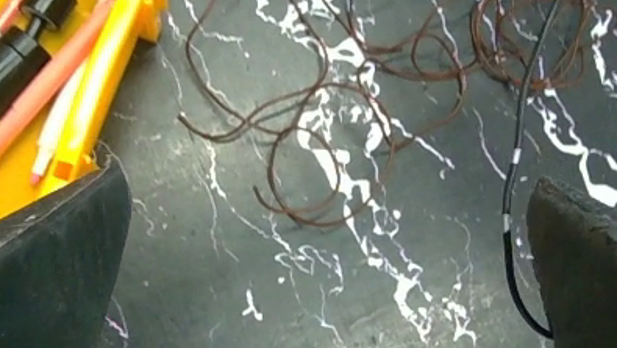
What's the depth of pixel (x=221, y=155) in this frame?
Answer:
Seen from the camera, pixel (x=221, y=155) lies at a depth of 362 mm.
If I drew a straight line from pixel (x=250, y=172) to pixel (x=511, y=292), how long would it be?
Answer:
Measured in 3D, the distance from pixel (x=250, y=172) to pixel (x=511, y=292) is 159 mm.
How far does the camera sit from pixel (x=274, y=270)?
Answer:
Pixel (x=274, y=270) lies at roughly 359 mm from the camera.
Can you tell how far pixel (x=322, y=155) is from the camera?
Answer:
The depth of pixel (x=322, y=155) is 371 mm.
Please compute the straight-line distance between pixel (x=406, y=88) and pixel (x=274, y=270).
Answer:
The vector from pixel (x=406, y=88) to pixel (x=274, y=270) has a length of 126 mm.
